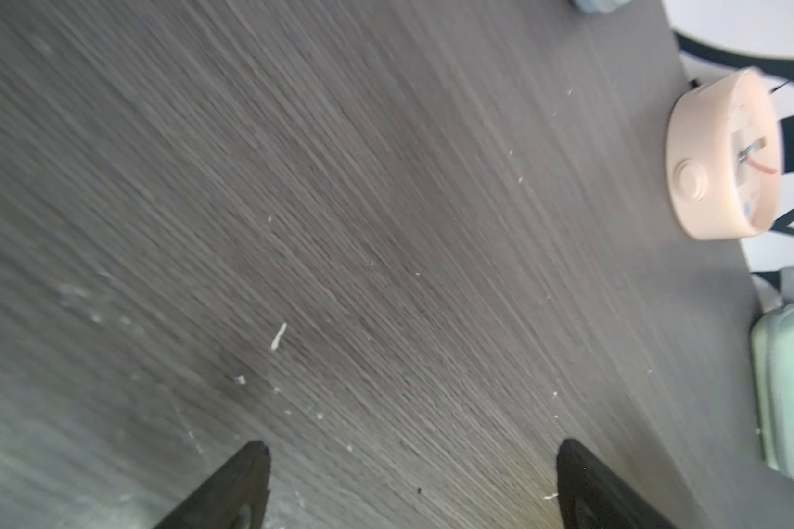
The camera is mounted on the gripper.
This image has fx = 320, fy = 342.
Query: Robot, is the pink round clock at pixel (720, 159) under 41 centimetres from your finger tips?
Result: Yes
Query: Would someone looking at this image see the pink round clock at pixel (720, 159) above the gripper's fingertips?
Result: Yes
